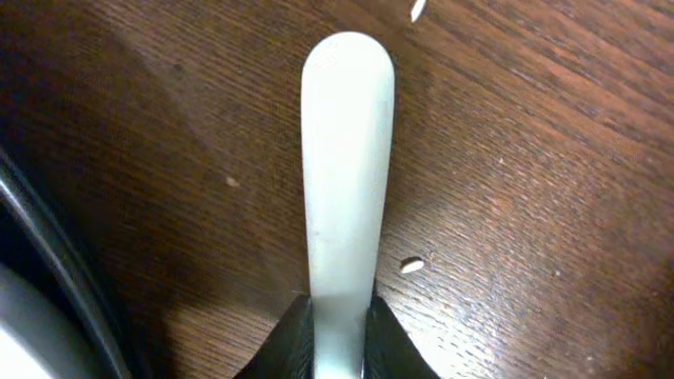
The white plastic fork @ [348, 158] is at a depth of 81 millimetres.
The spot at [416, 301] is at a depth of 96 millimetres.
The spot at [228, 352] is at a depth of 99 millimetres.
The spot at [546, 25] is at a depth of 84 millimetres.
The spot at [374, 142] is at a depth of 81 millimetres.
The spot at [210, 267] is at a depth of 95 millimetres.
